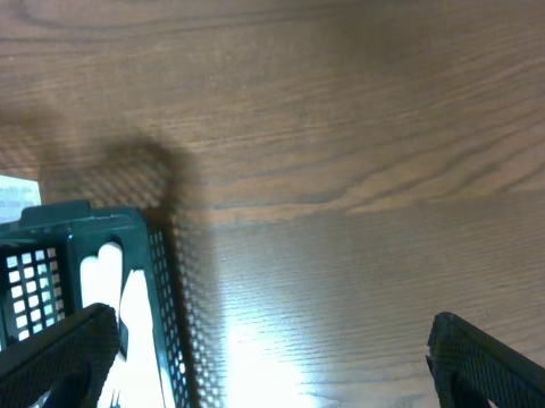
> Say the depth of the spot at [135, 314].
34.7 cm
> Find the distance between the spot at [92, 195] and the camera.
36.3 cm
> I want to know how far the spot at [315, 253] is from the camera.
35.5 cm
